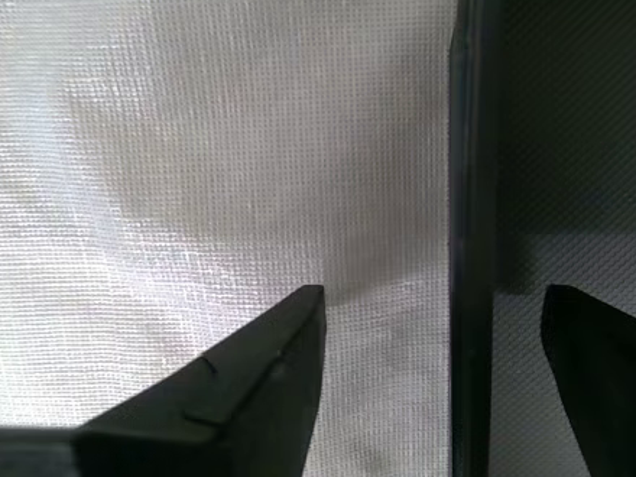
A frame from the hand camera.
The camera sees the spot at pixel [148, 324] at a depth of 12 cm.
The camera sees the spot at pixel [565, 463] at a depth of 12 cm.
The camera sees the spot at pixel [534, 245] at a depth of 11 cm.
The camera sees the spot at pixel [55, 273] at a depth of 12 cm.
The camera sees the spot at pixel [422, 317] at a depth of 12 cm.
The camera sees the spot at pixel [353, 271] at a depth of 11 cm.
